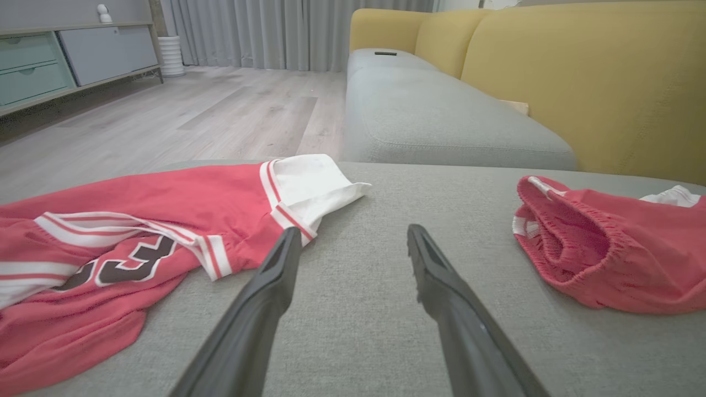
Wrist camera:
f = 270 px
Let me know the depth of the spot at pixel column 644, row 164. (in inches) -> 23.3
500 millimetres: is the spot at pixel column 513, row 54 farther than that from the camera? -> Yes.
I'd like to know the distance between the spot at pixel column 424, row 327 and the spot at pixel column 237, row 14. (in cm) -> 406.8
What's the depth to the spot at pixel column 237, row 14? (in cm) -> 313.0
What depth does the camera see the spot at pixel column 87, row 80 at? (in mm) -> 1693
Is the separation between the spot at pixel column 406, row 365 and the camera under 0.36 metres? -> Yes.
